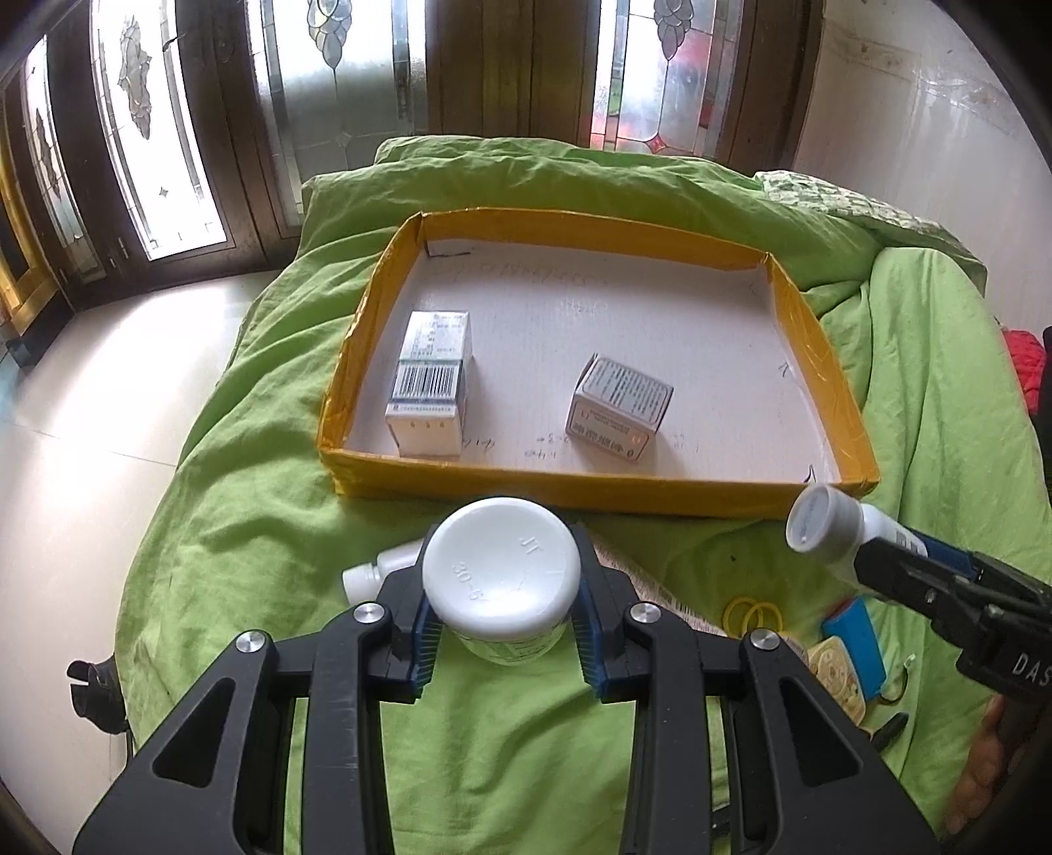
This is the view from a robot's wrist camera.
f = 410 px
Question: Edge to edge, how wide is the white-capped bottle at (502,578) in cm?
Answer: Something like 3.3cm.

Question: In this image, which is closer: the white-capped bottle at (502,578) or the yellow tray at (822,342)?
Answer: The white-capped bottle sits closer.

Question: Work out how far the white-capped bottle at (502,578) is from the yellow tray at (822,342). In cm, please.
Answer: Roughly 28.9cm in a straight line.

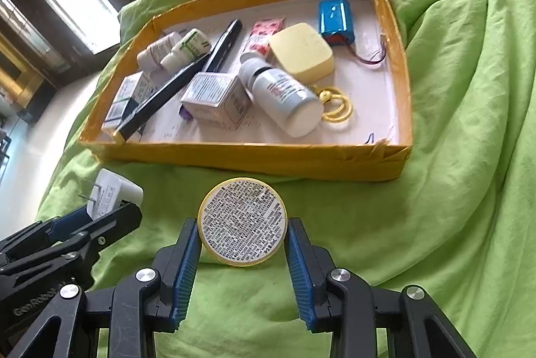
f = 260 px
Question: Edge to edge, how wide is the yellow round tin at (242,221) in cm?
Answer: Something like 3.9cm.

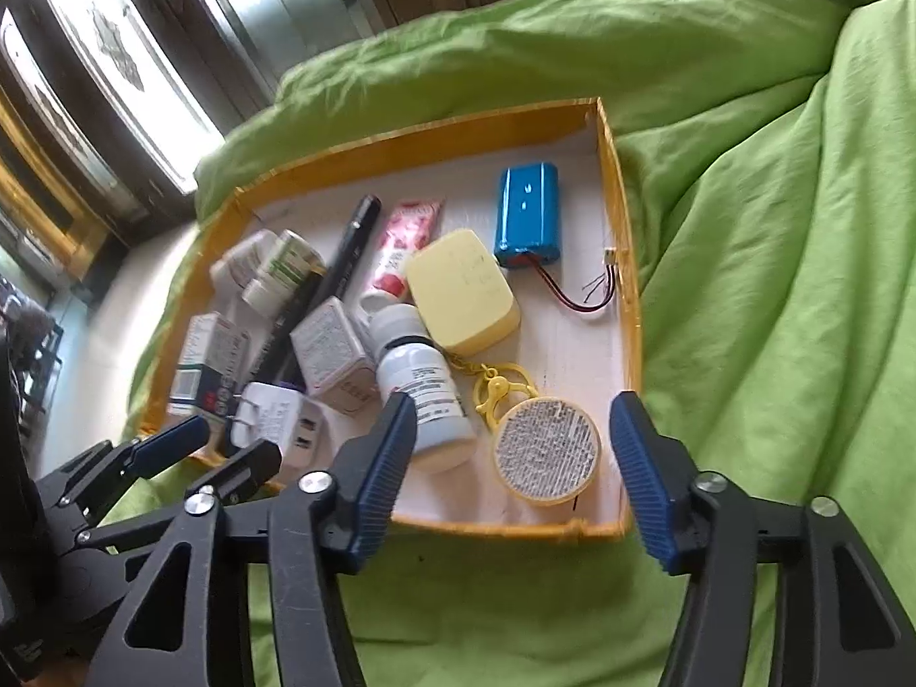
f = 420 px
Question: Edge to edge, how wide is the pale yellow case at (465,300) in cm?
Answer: Something like 4.6cm.

